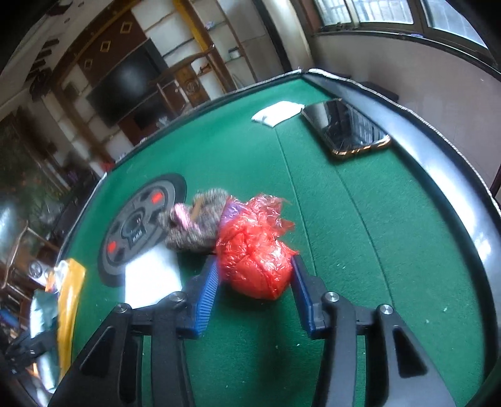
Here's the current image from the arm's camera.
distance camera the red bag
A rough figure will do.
4 in

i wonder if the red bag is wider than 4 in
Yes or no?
no

